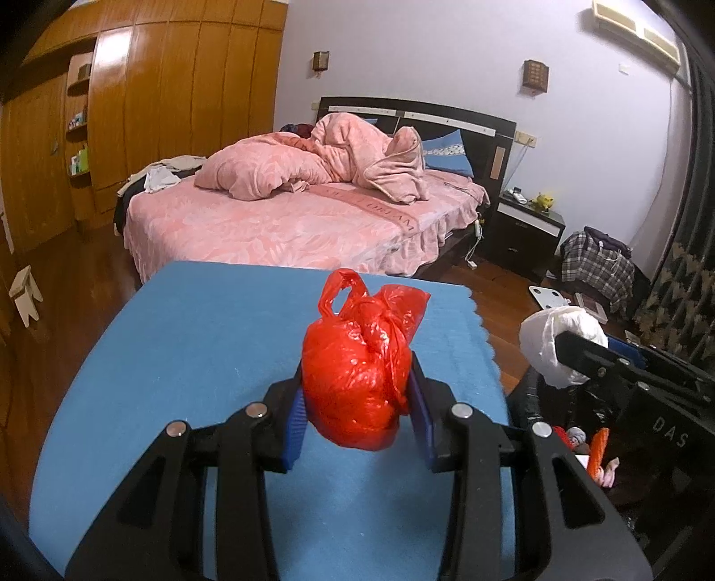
Operator: Is it the spot at pixel [379, 362] or the spot at pixel [333, 501] that's closer to the camera?
Robot: the spot at pixel [379, 362]
Operator: Please report the distance between the lens and the spot at pixel [428, 115].
Robot: 73.1 in
Operator: Please compute the straight-line distance between the spot at pixel [586, 256] and the spot at pixel [428, 115].
Robot: 63.8 in
Operator: Is it the case that the spot at pixel [586, 256] is closer to the camera than the spot at pixel [532, 350]? (yes/no)
Robot: no
